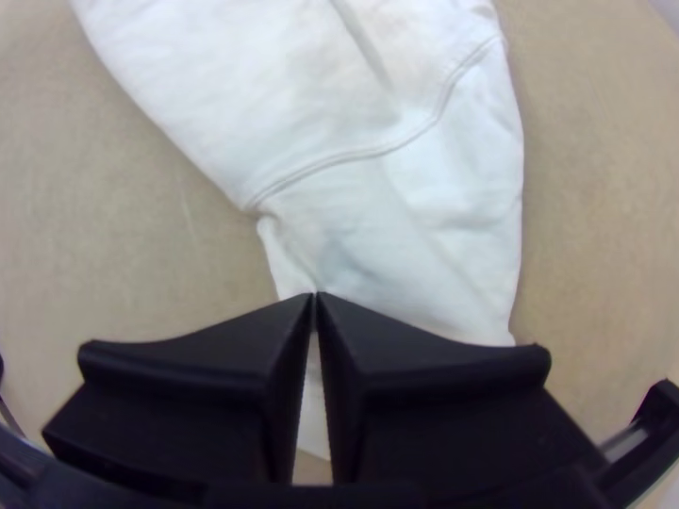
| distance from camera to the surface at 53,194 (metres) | 0.134 |
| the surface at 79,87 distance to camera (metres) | 0.140 |
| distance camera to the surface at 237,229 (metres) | 0.134 |
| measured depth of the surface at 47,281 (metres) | 0.129 |
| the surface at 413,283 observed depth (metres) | 0.123 |
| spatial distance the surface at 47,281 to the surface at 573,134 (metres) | 0.314 |
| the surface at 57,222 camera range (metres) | 0.132 |
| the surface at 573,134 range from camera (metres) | 0.140 |
